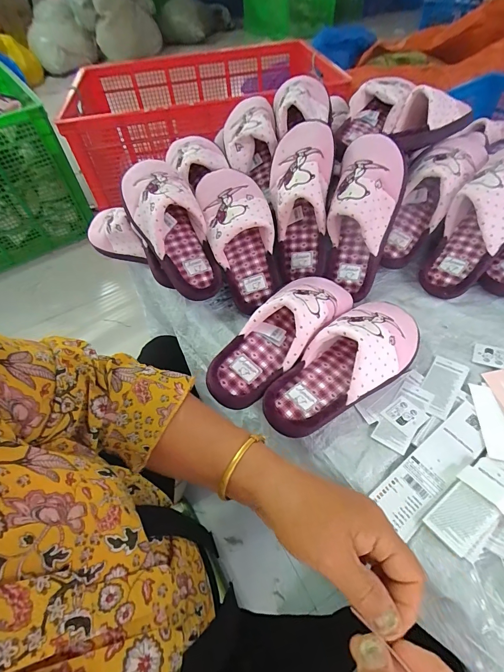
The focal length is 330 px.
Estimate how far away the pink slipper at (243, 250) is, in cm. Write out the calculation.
Edges: (222, 168), (261, 304)
Actual size across the line of sight ≈ 21.9 cm
Size in the image = sqrt((261 - 222)^2 + (304 - 168)^2) = 141 px
Distance = focal length * actual size / size in the image = 330 * 21.9 / 141 = 51.3 cm
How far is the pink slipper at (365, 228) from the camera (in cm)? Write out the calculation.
Edges: (385, 135), (342, 286)
Actual size across the line of sight ≈ 23.8 cm
Size in the image = sqrt((385 - 342)^2 + (286 - 135)^2) = 157 px
Distance = focal length * actual size / size in the image = 330 * 23.8 / 157 = 50.0 cm
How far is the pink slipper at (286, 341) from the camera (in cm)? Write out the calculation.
Edges: (213, 398), (332, 281)
Actual size across the line of sight ≈ 21.6 cm
Size in the image = sqrt((332 - 213)^2 + (398 - 281)^2) = 167 px
Distance = focal length * actual size / size in the image = 330 * 21.6 / 167 = 42.7 cm
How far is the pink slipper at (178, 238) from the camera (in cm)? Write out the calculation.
Edges: (140, 161), (208, 299)
Actual size across the line of sight ≈ 23.0 cm
Size in the image = sqrt((208 - 140)^2 + (299 - 161)^2) = 154 px
Distance = focal length * actual size / size in the image = 330 * 23.0 / 154 = 49.3 cm
